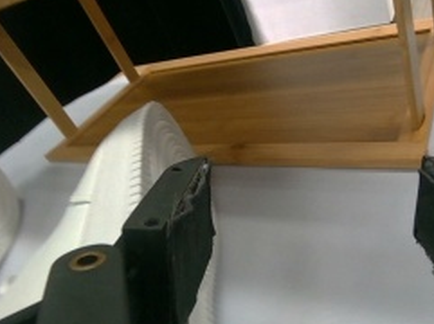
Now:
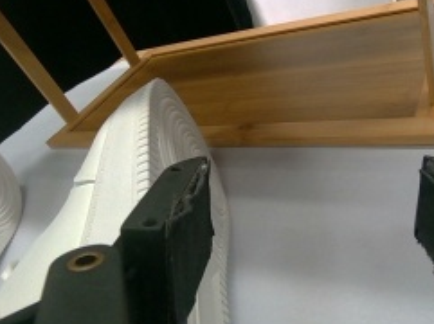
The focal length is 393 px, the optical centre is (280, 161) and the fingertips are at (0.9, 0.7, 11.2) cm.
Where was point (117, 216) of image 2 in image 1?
[112, 231]
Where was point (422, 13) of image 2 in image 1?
[402, 41]
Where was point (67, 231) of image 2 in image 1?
[63, 246]
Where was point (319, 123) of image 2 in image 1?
[308, 144]
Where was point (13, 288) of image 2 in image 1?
[10, 299]
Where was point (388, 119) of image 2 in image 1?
[372, 143]
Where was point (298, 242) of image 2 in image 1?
[284, 260]
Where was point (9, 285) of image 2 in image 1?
[7, 298]
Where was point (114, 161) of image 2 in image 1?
[110, 176]
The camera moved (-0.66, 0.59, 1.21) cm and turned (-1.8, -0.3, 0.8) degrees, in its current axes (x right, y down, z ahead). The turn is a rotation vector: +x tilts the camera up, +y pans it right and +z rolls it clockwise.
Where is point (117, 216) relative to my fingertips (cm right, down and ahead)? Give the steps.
Match in image 1: (112, 231)
Lens distortion: small
With the camera's turn undone = (112, 231) rotated by (1.8, 0.3, -0.8) degrees = (116, 220)
Shift in y = 220 − 216 = 4 px, too small to triangulate
Depth by eye ≈ 17.0 cm
Right of the camera = (x − centre x) × depth ÷ focal length = (117 − 280) × 17.0 ÷ 393 = -7.1 cm
Down from the camera = (y − centre y) × depth ÷ focal length = (216 − 161) × 17.0 ÷ 393 = 2.4 cm
Offset = (right, down, depth) − fingertips = (-7.1, 2.4, 17.0) − (0.9, 0.7, 11.2) = (-8.0, 1.7, 5.8) cm
Would the fingertips close on that exact spot? no
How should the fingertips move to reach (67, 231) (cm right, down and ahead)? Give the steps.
Match in image 1: (63, 246)
Lens distortion: small
With the camera's turn undone = (63, 246) rotated by (1.8, 0.3, -0.8) degrees = (68, 236)
Shift in y = 236 − 231 = 5 px, too small to triangulate
Depth by eye ≈ 18.1 cm
Right of the camera = (x − centre x) × depth ÷ focal length = (67 − 280) × 18.1 ÷ 393 = -9.8 cm
Down from the camera = (y − centre y) × depth ÷ focal length = (231 − 161) × 18.1 ÷ 393 = 3.2 cm
Offset = (right, down, depth) − fingertips = (-9.8, 3.2, 18.1) − (0.9, 0.7, 11.2) = (-10.7, 2.5, 6.9) cm
Would the fingertips close on that exact spot? no
